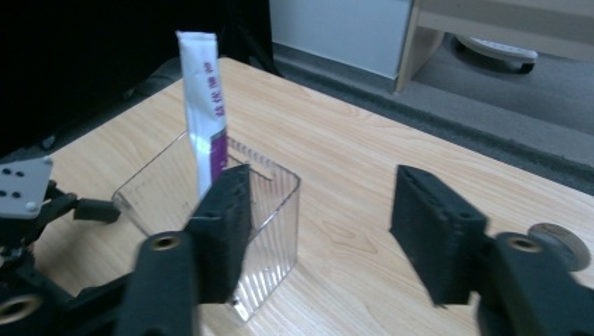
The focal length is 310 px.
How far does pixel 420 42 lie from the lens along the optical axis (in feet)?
4.59

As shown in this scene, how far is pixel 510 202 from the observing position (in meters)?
0.32

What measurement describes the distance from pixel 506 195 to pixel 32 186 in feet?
1.41

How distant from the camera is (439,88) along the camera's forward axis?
1.48m

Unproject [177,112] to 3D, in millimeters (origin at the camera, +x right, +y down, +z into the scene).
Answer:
(-177, -84, 452)

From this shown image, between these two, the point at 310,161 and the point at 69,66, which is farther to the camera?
the point at 69,66

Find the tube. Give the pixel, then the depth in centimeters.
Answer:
[205, 119], 22.2 centimeters

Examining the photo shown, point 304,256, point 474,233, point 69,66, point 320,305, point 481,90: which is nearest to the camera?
point 474,233

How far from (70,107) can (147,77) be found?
397 mm

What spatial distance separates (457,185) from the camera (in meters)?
0.34

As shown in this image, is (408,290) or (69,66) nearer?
(408,290)

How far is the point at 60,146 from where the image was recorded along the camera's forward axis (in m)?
1.36

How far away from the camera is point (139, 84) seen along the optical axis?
1.59m

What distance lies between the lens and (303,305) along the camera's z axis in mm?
261

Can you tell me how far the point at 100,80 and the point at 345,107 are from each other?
4.648 feet

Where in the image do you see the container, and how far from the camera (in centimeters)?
(262, 231), 18.8 centimeters

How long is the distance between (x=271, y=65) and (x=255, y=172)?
4.284 feet

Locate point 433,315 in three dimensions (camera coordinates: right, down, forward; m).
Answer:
(0.114, 0.122, 0.250)

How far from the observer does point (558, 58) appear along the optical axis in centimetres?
160.5
